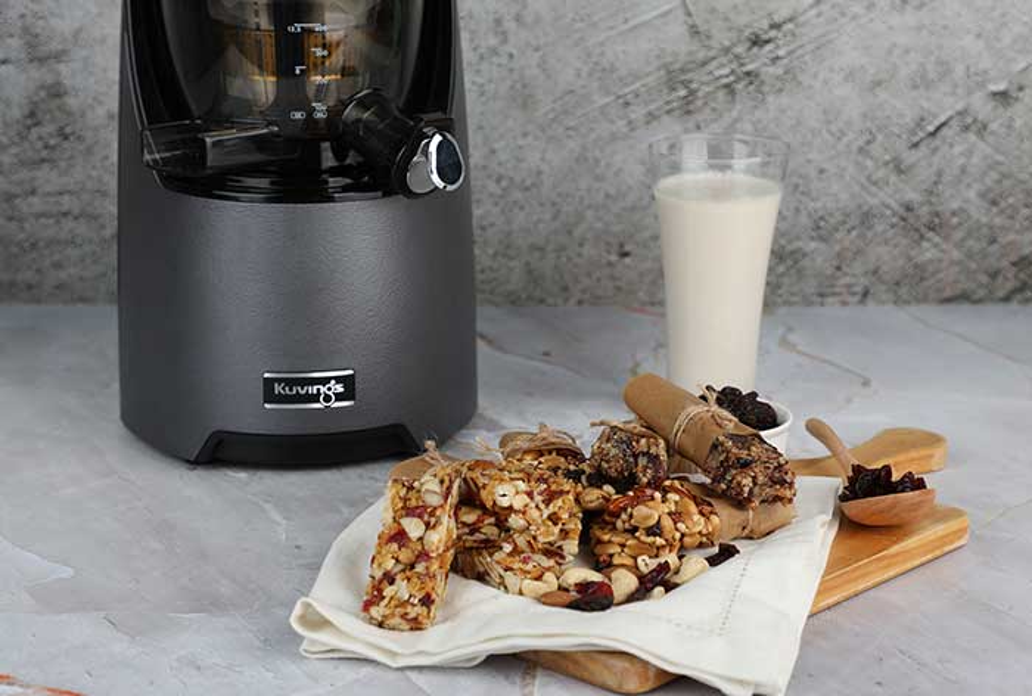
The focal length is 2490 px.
In the actual world, the drinking glass at pixel (717, 251) is how far from the granola bar at pixel (413, 550)? Reply in plain English.
Answer:
Looks like 1.2 feet.
How much is the width of the drinking glass at pixel (717, 251)? Reply in plain English.
Answer:
Around 0.2 feet across.
is the wooden scoop thinner than 0.06 feet across
True or false?
Answer:
False.
Estimate the physical length of the drinking glass at pixel (717, 251) from the picture. Reply in plain English.
Answer:
It's about 0.5 feet long.
Is the granola bar at pixel (413, 550) more than 0.3 feet in width? True or false?
Answer:
False.
At what distance from the camera does the wooden scoop appear? Reply in plain English.
Answer:
Close to 4.3 feet.
